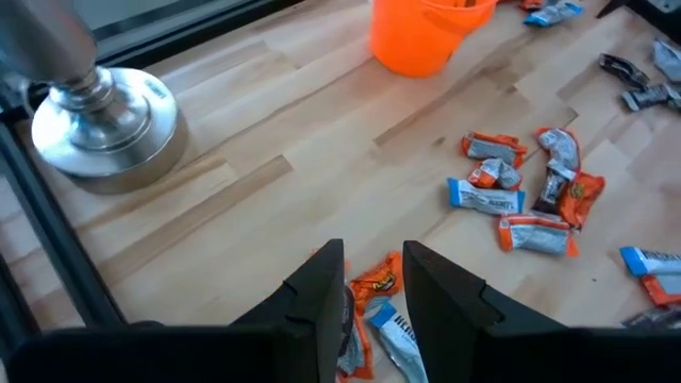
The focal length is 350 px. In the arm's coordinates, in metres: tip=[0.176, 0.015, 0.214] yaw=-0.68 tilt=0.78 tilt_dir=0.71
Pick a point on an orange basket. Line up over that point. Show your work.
Orange basket: at (421, 28)
Going straight down, the gripper lands at: (311, 313)
Offset right in the image ≈ 0.100 m
Offset up in the image ≈ 0.282 m
Image right, in the arm's axes = (cos(yaw), sin(yaw)) = (cos(-0.68), sin(-0.68)) = (0.778, -0.629)
Image up, in the arm's axes = (-sin(yaw), cos(yaw)) = (0.629, 0.778)
Move = offset right × image right + offset up × image up = 0.100 × (0.778, -0.629) + 0.282 × (0.629, 0.778) = (0.255, 0.156) m
Goal = tip + move = (0.176, 0.015) + (0.255, 0.156) = (0.431, 0.171) m
Length of the move = √(0.255² + 0.156²) = 0.299 m
Lined up before the move (within 0.02 m)? 0.299 ≥ 0.02, so no
